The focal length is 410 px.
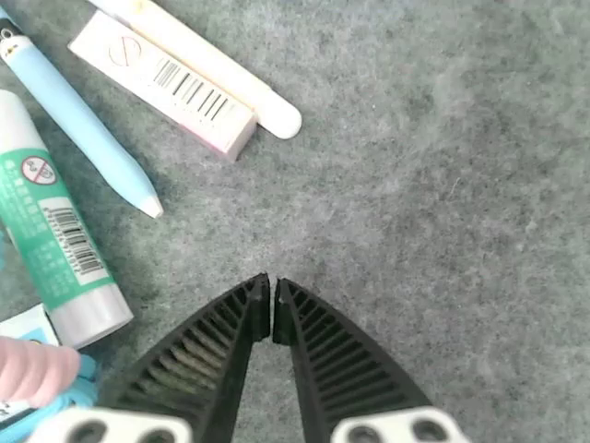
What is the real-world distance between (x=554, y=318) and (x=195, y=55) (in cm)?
14.1

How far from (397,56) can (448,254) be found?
6.9 cm

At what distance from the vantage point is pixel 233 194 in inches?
5.43

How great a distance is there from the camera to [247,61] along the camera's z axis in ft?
0.468

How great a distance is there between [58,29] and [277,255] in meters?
0.108

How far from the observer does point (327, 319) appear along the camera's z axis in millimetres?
108

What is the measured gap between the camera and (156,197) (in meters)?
0.132

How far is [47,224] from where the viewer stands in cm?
12.1

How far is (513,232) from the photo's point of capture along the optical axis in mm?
137

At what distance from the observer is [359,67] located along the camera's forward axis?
0.143m

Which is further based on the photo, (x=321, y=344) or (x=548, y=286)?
(x=548, y=286)

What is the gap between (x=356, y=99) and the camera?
0.142 meters

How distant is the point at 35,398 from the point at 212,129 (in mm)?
85

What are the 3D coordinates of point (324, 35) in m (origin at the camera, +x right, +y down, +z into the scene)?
(0.007, -0.064, 0.144)

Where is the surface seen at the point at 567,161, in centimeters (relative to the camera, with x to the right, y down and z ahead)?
(8.8, -2.0, 14.0)

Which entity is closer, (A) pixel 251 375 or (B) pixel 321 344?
(B) pixel 321 344

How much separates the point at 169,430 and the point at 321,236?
7.8 cm

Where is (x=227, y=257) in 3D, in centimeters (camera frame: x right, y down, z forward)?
(-2.5, 1.1, 13.6)

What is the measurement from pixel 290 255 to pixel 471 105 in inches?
3.12

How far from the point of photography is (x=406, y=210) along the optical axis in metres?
0.137

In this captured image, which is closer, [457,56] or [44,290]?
[44,290]
